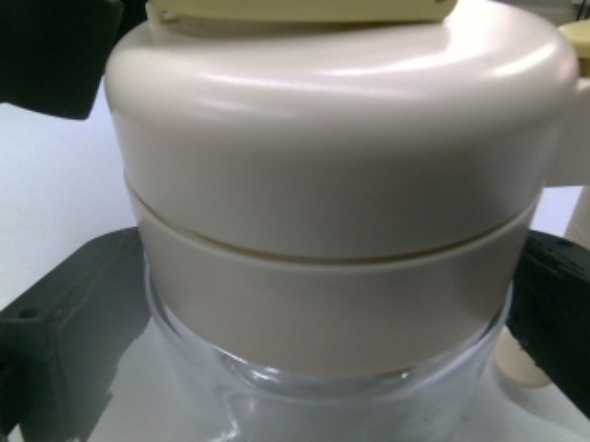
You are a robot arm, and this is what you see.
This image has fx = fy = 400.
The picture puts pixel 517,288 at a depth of 8.3 centimeters.
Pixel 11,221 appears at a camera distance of 21.6 centimeters.
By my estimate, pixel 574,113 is 6.9 centimeters from the camera.
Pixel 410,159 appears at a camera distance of 4.0 centimeters.
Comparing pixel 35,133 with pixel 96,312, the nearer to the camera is pixel 96,312.
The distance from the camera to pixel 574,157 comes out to 7.4 centimeters.
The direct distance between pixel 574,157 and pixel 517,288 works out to 2.8 centimeters.
